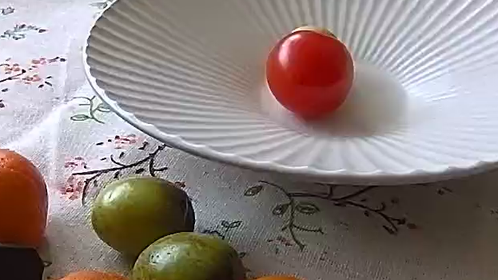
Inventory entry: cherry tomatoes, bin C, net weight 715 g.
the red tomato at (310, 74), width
My estimate is 0.037 m.

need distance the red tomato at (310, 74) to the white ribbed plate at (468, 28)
Looks like 0.099 m.

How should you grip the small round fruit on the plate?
Gently, so it isn't crushed.

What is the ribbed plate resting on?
The ribbed plate is resting on a cloth with a floral print.

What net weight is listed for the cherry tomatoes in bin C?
715 g

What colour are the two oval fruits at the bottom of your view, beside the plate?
Olive green.

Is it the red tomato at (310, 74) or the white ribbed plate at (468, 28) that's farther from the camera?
The white ribbed plate is farther.

